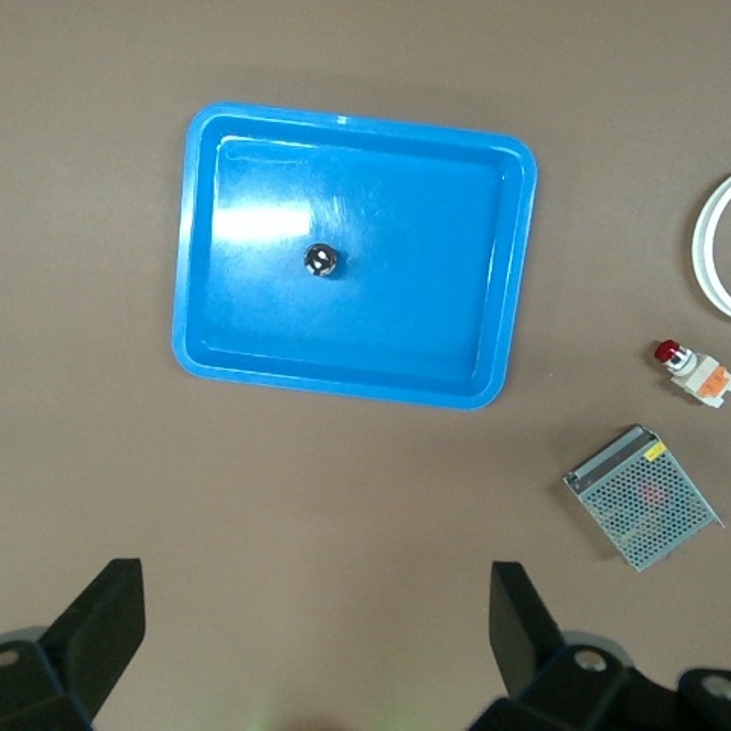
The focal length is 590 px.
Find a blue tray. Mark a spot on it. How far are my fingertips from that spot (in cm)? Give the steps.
Where the fingertips would meet: pixel (316, 595), depth ~ 16.4 cm
Blue tray: pixel (421, 209), depth ~ 58.5 cm
Ahead = object depth - fingertip depth = 58.5 - 16.4 = 42.1 cm
Right of the fingertips ~ 7.7 cm
Down from the fingertips ~ -22.4 cm
Distance = sqrt(ahead**2 + right**2 + down**2) = sqrt(42.1**2 + 7.7**2 + (-22.4)**2) = 48.3 cm
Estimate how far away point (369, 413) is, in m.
0.62
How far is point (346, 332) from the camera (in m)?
0.61
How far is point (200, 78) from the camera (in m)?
0.57
